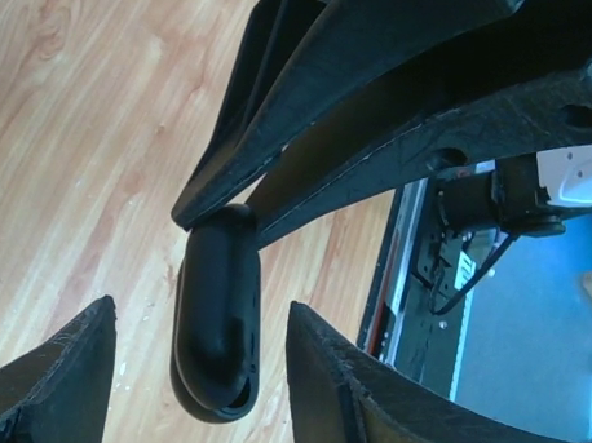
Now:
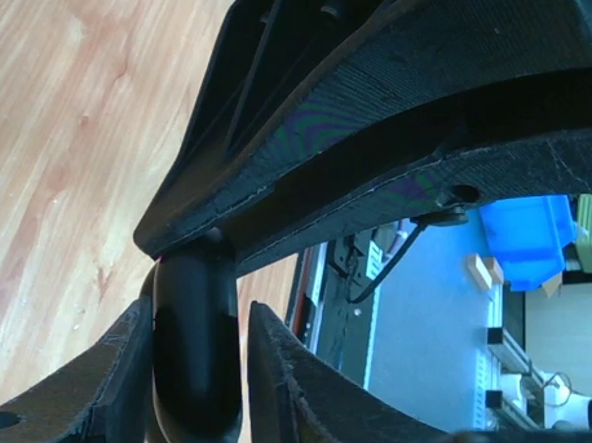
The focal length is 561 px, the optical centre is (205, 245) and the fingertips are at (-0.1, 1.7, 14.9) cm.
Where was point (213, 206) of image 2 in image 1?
[229, 178]
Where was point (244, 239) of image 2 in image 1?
[265, 211]
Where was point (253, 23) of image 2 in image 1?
[270, 19]
